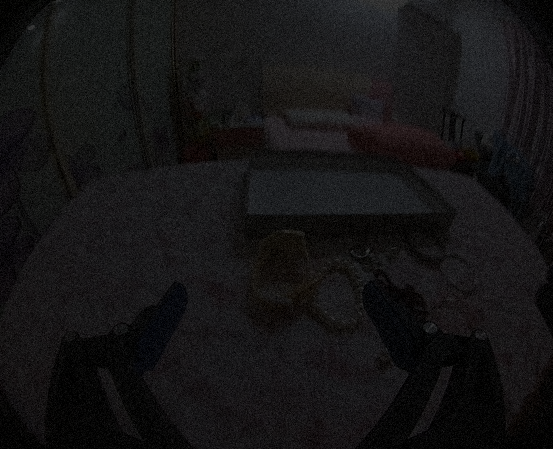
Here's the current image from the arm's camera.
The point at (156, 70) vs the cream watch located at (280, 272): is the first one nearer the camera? no
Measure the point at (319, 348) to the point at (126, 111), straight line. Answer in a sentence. The distance separating the point at (319, 348) and the point at (126, 111) is roughly 154.1 centimeters.
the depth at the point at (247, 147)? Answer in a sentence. The photo places the point at (247, 147) at a depth of 187.4 centimeters.
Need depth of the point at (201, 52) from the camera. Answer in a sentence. From the viewpoint of this photo, the point at (201, 52) is 148.3 centimeters away.
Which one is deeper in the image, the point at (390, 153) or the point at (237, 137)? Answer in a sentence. Seen from the camera, of the point at (237, 137) and the point at (390, 153) the further one is the point at (237, 137).
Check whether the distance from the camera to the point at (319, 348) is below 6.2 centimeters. no
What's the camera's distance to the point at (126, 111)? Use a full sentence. The distance from the camera to the point at (126, 111) comes out to 97.2 centimeters.
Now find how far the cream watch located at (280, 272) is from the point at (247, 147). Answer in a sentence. The direct distance between the point at (247, 147) and the cream watch located at (280, 272) works out to 185.5 centimeters.
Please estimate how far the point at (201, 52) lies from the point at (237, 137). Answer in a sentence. The segment joining the point at (201, 52) and the point at (237, 137) has a length of 103.6 centimeters.
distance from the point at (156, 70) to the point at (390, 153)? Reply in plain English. Straight-line distance, the point at (156, 70) to the point at (390, 153): 187.1 centimeters.
